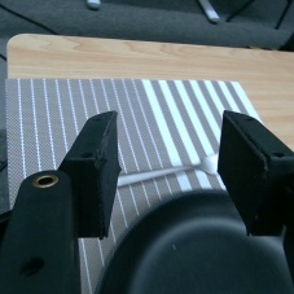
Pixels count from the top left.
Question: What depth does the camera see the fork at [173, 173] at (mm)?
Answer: 286 millimetres.

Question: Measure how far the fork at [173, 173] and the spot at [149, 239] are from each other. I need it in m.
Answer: 0.079 metres.

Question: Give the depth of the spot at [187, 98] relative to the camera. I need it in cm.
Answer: 35.4 centimetres.

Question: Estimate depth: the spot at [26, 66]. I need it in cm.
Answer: 31.5 centimetres.

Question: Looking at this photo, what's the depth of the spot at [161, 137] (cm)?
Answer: 30.8 centimetres.

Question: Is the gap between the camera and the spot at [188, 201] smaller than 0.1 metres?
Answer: No.

